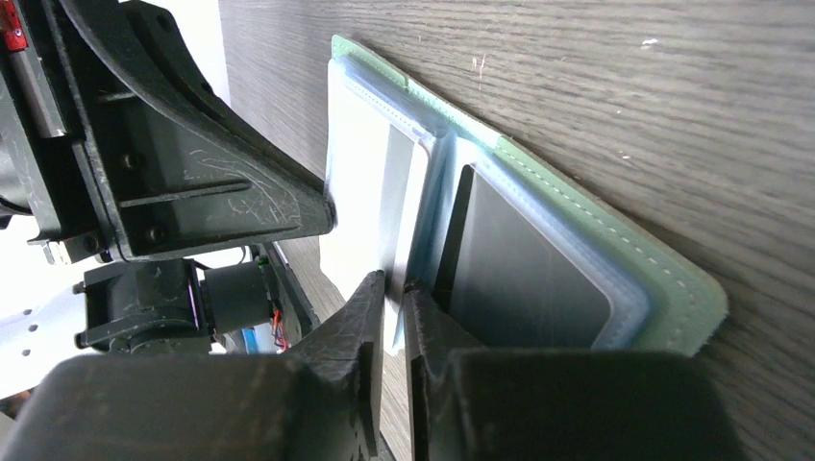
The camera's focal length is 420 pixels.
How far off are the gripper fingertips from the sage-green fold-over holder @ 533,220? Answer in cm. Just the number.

6.9

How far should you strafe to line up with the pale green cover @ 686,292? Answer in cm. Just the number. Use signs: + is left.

-5.0

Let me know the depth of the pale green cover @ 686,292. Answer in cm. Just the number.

6.8

